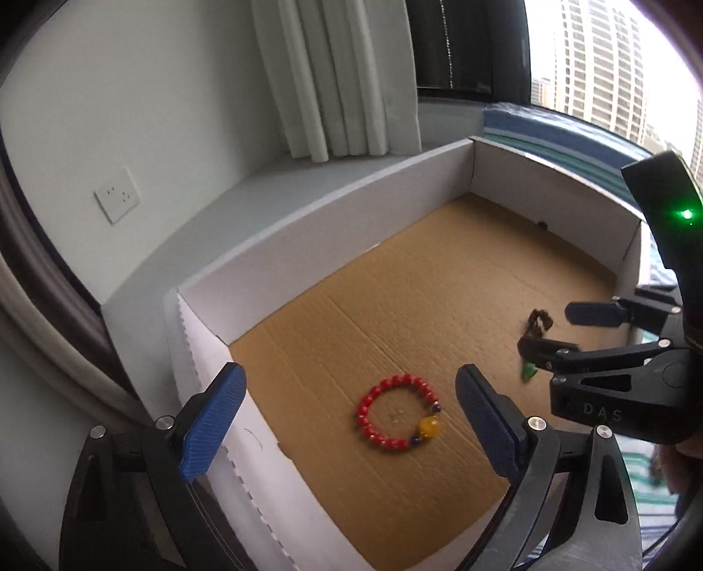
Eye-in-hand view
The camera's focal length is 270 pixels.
Q1. Say whether the spot at pixel <197, 427> sits closer to the lens than the spot at pixel <512, 304> does.
A1. Yes

Q2. Do you think the spot at pixel <168, 379> or the spot at pixel <470, 455> is closer to the camera?
A2. spot at pixel <470, 455>

Q3. Give a pixel on a white cardboard box, and its distance along the optical axis in cm. If something is missing from the image, reply "not visible".
A3. <317, 237>, 28.9 centimeters

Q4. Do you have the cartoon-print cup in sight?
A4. No

